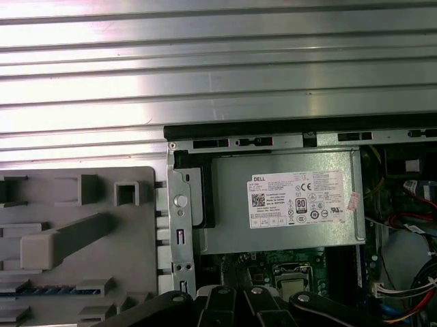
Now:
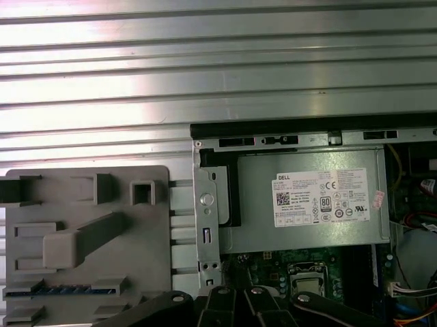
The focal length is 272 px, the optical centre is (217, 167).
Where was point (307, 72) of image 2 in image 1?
[293, 73]
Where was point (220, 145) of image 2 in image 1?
[195, 147]
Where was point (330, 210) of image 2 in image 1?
[305, 211]
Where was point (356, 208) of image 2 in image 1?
[332, 209]
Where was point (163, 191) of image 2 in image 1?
[149, 192]
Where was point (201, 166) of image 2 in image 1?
[175, 168]
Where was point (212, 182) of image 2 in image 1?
[185, 184]
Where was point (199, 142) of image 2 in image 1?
[173, 144]
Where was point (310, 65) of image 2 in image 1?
[296, 66]
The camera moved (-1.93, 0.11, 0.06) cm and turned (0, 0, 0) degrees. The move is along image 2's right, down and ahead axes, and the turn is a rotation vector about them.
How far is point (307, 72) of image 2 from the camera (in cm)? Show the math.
Match in image 1: (293, 73)
Lens distortion: small
Without the rotation = (293, 73) rotated by (0, 0, 0) degrees = (293, 73)
Parallax in x = 293 - 307 = -14 px
Pixels from centre = 293 - 217 = 76 px
Depth = (focal length * move right - pixels from centre * move ahead) / parallax = (272 * (-1.93) - 76 * 0.06) / (-14) = (-524.96 - 4.56) / (-14) = -529.52 / (-14) = 37.8 cm
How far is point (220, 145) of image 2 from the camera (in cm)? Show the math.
Match in image 1: (195, 147)
Lens distortion: small
Without the rotation = (195, 147) rotated by (0, 0, 0) degrees = (195, 147)
Parallax in x = 195 - 220 = -25 px
Pixels from centre = 195 - 217 = -22 px
Depth = (focal length * move right - pixels from centre * move ahead) / parallax = (272 * (-1.93) - (-22) * 0.06) / (-25) = (-524.96 - (-1.32)) / (-25) = -523.64 / (-25) = 20.9 cm
